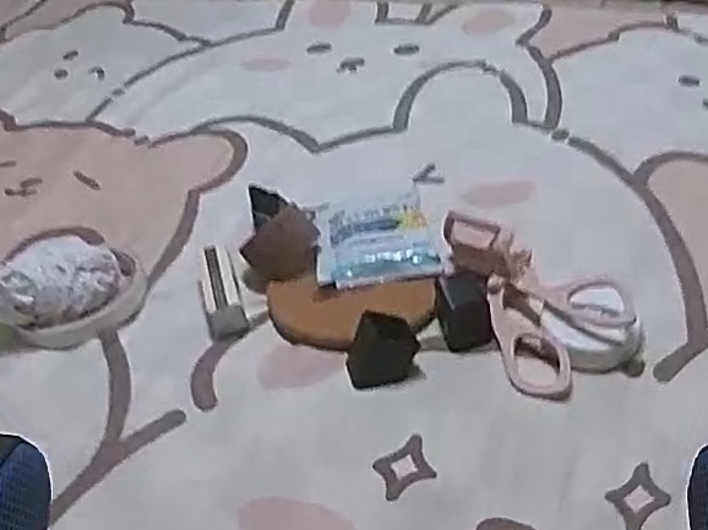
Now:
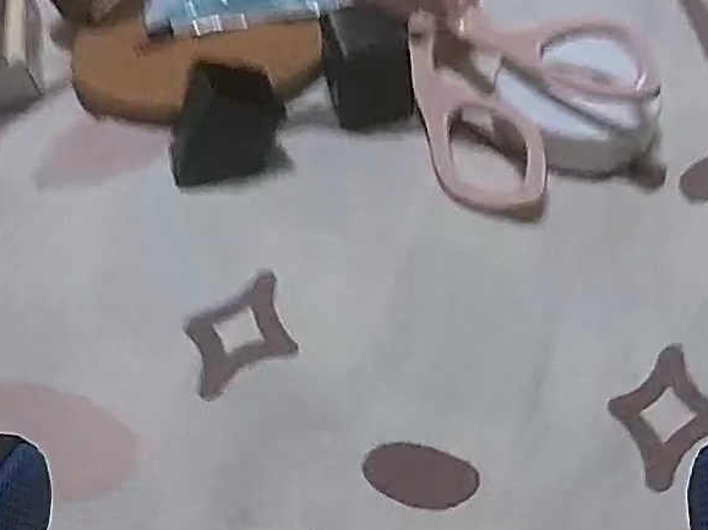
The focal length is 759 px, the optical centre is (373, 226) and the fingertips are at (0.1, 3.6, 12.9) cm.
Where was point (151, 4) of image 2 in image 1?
[319, 266]
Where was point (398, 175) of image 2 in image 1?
[486, 377]
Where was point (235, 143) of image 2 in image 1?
[389, 362]
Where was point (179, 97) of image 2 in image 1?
[352, 334]
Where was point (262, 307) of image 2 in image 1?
[416, 453]
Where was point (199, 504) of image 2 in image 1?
out of view
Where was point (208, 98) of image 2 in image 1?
[372, 336]
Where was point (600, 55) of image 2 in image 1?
[605, 298]
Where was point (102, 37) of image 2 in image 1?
[286, 287]
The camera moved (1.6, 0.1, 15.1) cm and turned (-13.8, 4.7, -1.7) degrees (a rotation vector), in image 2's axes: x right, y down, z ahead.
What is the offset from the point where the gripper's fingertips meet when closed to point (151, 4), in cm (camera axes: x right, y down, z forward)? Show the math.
Same point in image 1: (319, 266)
Lens distortion: too large to triangulate
Depth by eye ≈ 25.7 cm
Right of the camera ≈ -8.0 cm
Down from the camera ≈ -8.0 cm
Offset = (right, down, depth) - fingertips = (-8.0, -8.0, 25.7) - (0.1, 3.6, 12.9) = (-8.1, -11.6, 12.8) cm
Is that point where the fingertips would close? no
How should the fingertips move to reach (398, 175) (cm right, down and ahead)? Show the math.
Same point in image 1: (486, 377)
Lens distortion: too large to triangulate
Depth by eye ≈ 20.9 cm
Right of the camera = (x - centre x) * depth / focal length = (398 - 373) * 20.9 / 759 = 0.7 cm
Down from the camera = (y - centre y) * depth / focal length = (175 - 226) * 20.9 / 759 = -1.4 cm
Offset = (right, down, depth) - fingertips = (0.7, -1.4, 20.9) - (0.1, 3.6, 12.9) = (0.6, -5.0, 8.0) cm
Is that point where the fingertips would close? no
